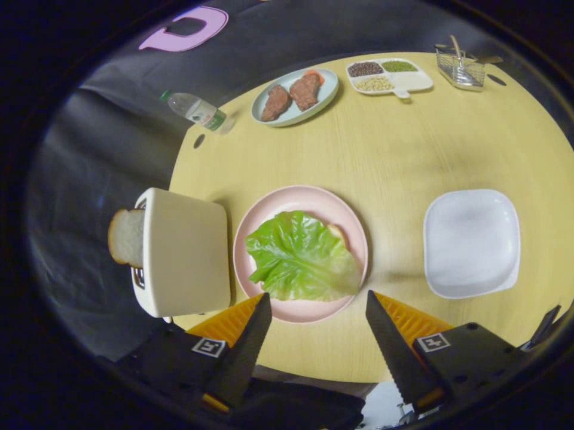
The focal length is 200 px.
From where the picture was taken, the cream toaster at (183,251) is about 27.5cm away.
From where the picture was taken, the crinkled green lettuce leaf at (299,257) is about 25.2cm away.
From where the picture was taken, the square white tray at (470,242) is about 16.2cm away.
